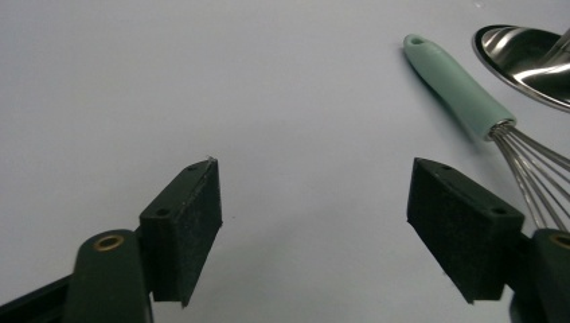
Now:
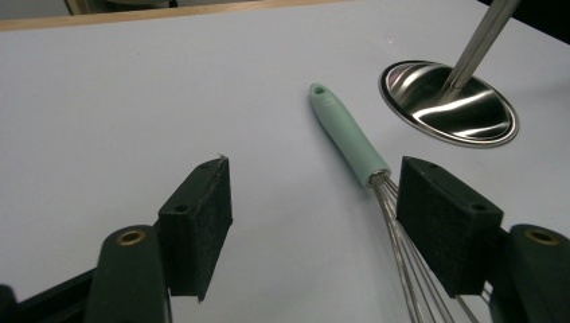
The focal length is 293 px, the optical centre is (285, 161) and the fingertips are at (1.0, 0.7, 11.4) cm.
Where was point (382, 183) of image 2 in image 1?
[506, 134]
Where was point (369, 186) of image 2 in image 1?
[487, 139]
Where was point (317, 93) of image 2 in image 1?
[416, 43]
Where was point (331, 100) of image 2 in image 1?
[434, 49]
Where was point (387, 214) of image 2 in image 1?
[518, 171]
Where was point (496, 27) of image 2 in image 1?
out of view
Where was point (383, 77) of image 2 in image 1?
[478, 37]
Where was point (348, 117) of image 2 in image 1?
[456, 67]
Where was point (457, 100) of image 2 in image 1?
[566, 63]
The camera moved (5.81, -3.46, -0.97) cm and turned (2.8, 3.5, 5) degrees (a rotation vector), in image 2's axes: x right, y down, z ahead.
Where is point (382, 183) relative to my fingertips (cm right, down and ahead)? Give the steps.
In image 1: (506, 134)
Lens distortion: small
Without the rotation = (506, 134) rotated by (-2.8, -3.5, -5) degrees = (476, 132)
Disparity in x = 476 - 382 = 94 px
Pixels from centre = 476 - 285 = 191 px
Depth = (focal length × move right - pixels from centre × move ahead) / disparity = (293 × 5.81 - 191 × (-0.97)) / 94 = (1702.33 - (-185.27)) / 94 = 1887.6 / 94 = 20.1 cm
Right of the camera = (x - centre x) × depth / focal length = (382 - 285) × 20.1 / 293 = 6.7 cm
Down from the camera = (y - centre y) × depth / focal length = (183 - 161) × 20.1 / 293 = 1.5 cm
Offset = (right, down, depth) - fingertips = (6.7, 1.5, 20.1) - (1.0, 0.7, 11.4) = (5.7, 0.8, 8.7) cm
Between the fingers? no
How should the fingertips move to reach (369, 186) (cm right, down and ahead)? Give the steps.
In image 1: (487, 139)
Lens distortion: small
Without the rotation = (487, 139) rotated by (-2.8, -3.5, -5) degrees = (459, 138)
Disparity in x = 459 - 369 = 90 px
Pixels from centre = 459 - 285 = 174 px
Depth = (focal length × move right - pixels from centre × move ahead) / disparity = (293 × 5.81 - 174 × (-0.97)) / 90 = (1702.33 - (-168.78)) / 90 = 1871.11 / 90 = 20.8 cm
Right of the camera = (x - centre x) × depth / focal length = (369 - 285) × 20.8 / 293 = 6.0 cm
Down from the camera = (y - centre y) × depth / focal length = (186 - 161) × 20.8 / 293 = 1.8 cm
Offset = (right, down, depth) - fingertips = (6.0, 1.8, 20.8) - (1.0, 0.7, 11.4) = (5.0, 1.1, 9.4) cm
Between the fingers? no
